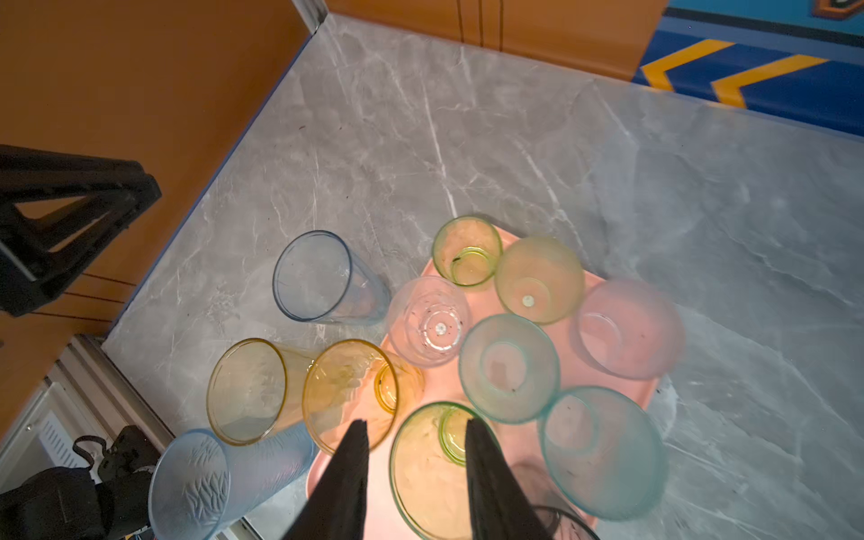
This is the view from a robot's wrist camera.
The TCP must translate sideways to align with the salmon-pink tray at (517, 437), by ten centimetres to the right.
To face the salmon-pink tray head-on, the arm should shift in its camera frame down.
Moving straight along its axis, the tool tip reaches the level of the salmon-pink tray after fifteen centimetres.
